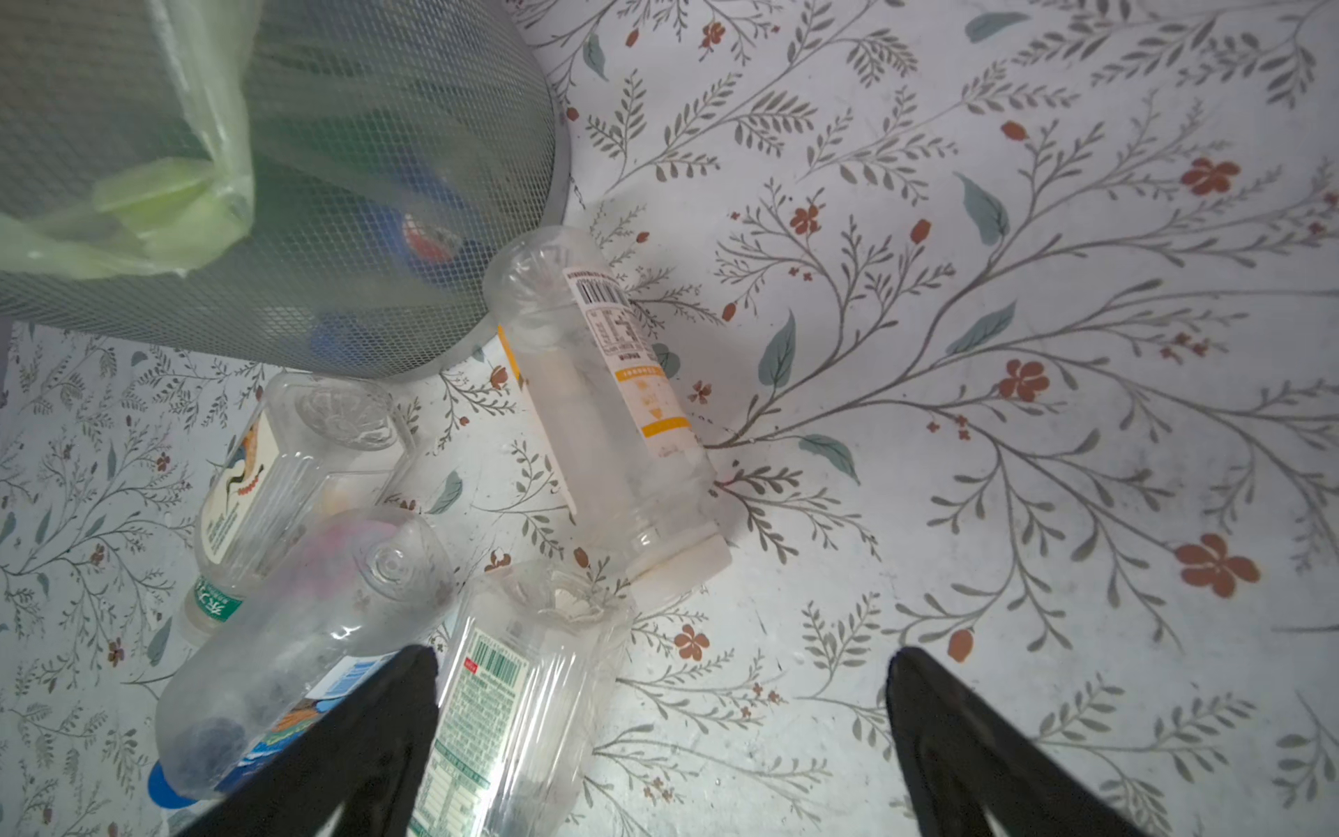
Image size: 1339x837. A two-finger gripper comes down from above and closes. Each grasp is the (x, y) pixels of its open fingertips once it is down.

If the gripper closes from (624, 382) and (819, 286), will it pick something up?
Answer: No

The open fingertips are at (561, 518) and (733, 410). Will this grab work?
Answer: Yes

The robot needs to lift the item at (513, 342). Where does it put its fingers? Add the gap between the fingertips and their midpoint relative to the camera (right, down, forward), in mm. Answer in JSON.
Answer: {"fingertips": [[531, 441], [702, 347]], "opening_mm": 88, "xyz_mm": [-23, -5, 204]}

